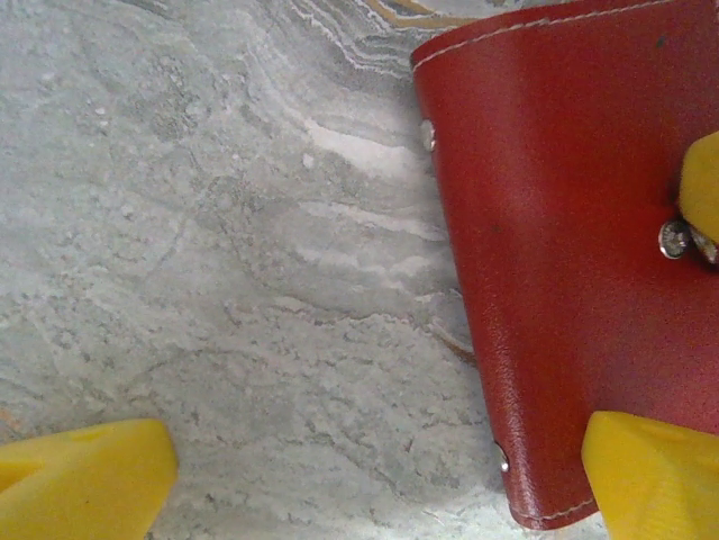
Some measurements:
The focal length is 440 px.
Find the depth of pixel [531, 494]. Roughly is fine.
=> Its depth is about 9 centimetres.
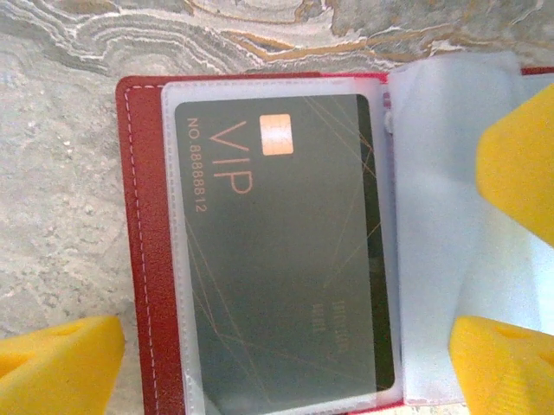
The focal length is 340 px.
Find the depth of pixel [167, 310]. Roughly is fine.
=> Its depth is about 9 centimetres.
